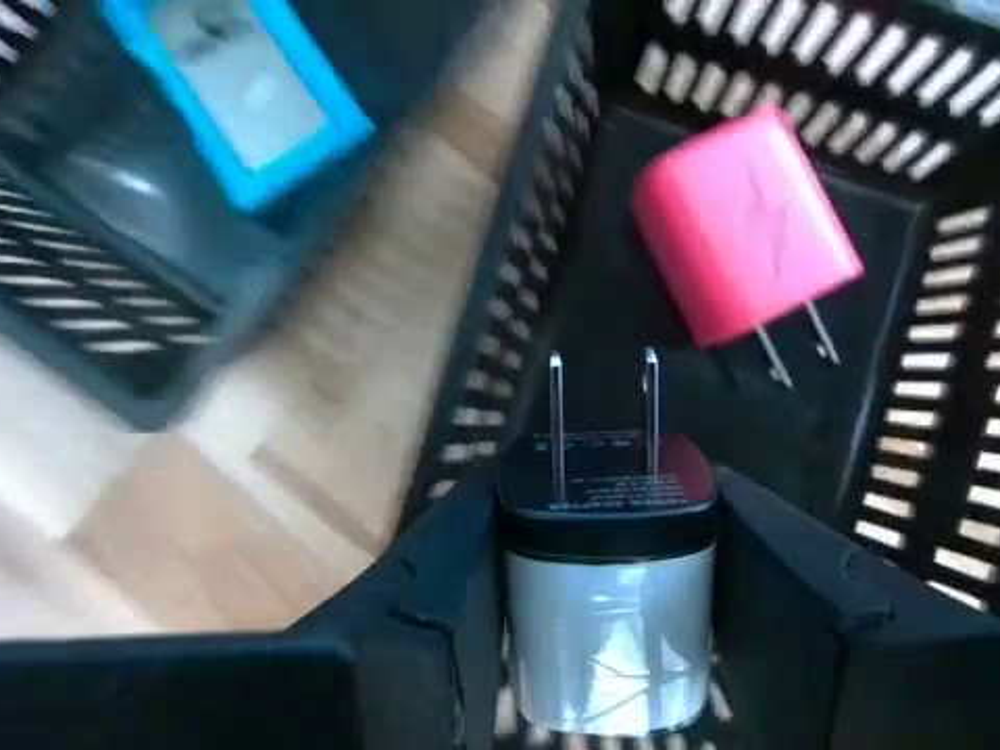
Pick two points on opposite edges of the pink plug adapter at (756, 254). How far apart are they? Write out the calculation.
Real size ≈ 3.6 cm
Opposite edges: (673, 296), (836, 215)
Size in the image = √((836 − 673)² + (296 − 215)²) = 182 px
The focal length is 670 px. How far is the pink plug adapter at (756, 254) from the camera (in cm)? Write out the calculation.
Depth = focal length × real size ÷ size in the image = 670 × 3.6 ÷ 182 = 13.3 cm
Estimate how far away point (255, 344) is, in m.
0.16
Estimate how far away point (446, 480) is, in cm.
12.8
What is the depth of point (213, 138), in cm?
14.8
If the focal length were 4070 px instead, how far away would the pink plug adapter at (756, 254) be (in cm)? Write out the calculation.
Depth = focal length × real size ÷ size in the image = 4070 × 3.6 ÷ 182 = 80.5 cm
